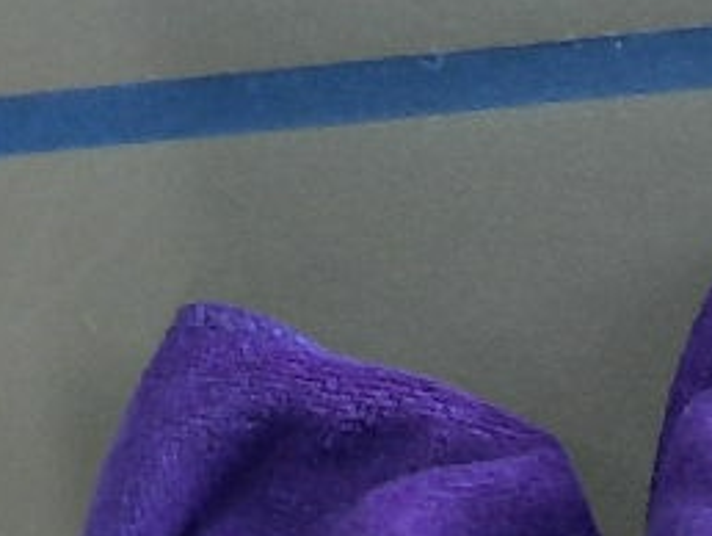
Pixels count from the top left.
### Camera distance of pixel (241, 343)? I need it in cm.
19.6cm, roughly.

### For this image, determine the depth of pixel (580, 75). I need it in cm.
I'd estimate 20.8cm.

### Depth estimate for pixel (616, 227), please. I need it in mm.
About 205mm from the camera.

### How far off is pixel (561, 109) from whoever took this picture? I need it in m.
Around 0.208m.

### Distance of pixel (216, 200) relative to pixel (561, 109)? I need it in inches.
2.3in

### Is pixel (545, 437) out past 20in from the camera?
no

